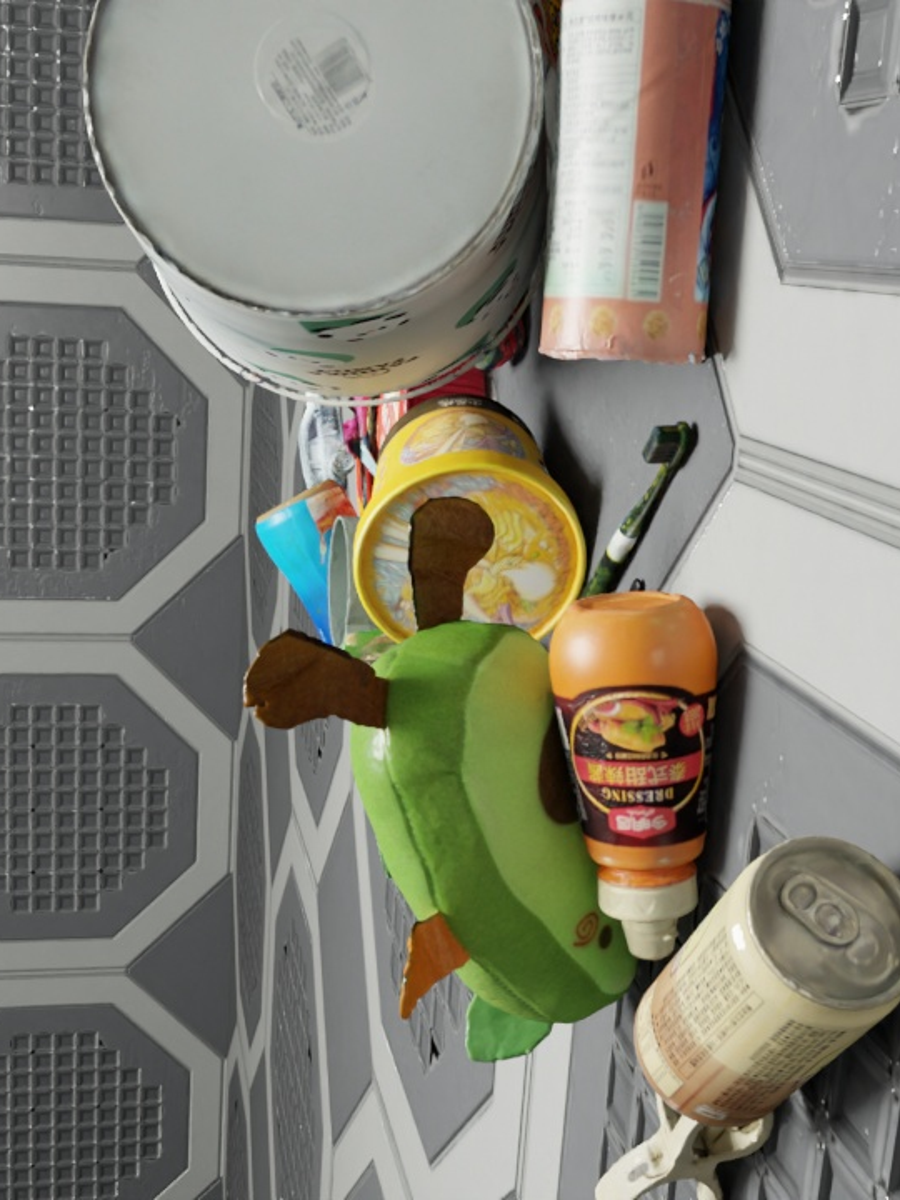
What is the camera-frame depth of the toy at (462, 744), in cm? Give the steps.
Edge pixels: (412, 529), (633, 979)
Actual size across the view ≈ 21.6 cm
Size in pixels = √((633 - 412)² + (979 - 529)²) = 501 px
Focal length ≈ 1530 px
Distance from the camera = focal length × actual size / size in pixels = 1530 × 21.6 / 501 = 66.0 cm
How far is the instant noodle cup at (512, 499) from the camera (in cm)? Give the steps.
Edge pixels: (471, 397), (471, 619)
Actual size across the view ≈ 11.9 cm
Size in pixels = 619 - 397 = 222 px
Distance from the camera = focal length × actual size / size in pixels = 1530 × 11.9 / 222 = 82.0 cm
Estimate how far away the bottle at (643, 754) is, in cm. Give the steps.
Edge pixels: (632, 591), (632, 954)
Actual size across the view ≈ 14.7 cm
Size in pixels = 954 - 591 = 363 px
Distance from the camera = focal length × actual size / size in pixels = 1530 × 14.7 / 363 = 62.0 cm
